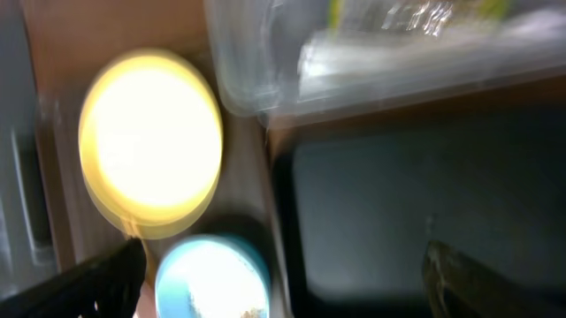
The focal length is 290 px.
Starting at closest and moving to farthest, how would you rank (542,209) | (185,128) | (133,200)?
1. (542,209)
2. (185,128)
3. (133,200)

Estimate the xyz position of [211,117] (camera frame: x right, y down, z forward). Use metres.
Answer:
(-0.072, -0.043, 0.302)

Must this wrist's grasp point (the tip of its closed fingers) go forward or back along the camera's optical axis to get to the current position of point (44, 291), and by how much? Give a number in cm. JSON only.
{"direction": "back", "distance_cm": 3.5}

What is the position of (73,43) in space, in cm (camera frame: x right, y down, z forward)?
(-26.4, -14.6, 36.2)

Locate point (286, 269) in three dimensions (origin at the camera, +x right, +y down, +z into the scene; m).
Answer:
(0.006, 0.114, 0.290)

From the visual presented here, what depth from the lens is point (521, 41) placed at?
8.70 inches

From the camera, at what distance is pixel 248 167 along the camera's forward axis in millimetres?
305

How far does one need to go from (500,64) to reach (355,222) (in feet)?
0.606

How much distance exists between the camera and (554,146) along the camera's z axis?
0.235 metres

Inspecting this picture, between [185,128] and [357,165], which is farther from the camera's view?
[185,128]

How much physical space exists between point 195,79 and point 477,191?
289 mm

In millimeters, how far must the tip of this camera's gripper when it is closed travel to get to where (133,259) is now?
46

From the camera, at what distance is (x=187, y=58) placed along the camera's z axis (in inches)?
12.56

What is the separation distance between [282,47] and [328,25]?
51 millimetres

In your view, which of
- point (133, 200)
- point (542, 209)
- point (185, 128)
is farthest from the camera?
point (133, 200)

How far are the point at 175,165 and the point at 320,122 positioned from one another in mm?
170

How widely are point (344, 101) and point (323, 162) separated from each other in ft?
0.207

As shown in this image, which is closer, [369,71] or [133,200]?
[369,71]

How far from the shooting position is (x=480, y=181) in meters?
0.250

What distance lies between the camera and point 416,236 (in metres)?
0.266

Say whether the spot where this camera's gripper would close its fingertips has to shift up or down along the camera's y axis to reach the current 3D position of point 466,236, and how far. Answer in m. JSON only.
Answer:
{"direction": "down", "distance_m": 0.036}

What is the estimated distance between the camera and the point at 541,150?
23.7 cm

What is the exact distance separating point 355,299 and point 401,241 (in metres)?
0.075

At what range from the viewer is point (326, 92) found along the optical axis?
276mm

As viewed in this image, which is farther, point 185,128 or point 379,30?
point 185,128

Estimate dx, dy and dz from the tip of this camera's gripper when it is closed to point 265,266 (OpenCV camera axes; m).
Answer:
(-0.015, 0.077, 0.200)

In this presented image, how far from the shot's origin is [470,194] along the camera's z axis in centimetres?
25.3
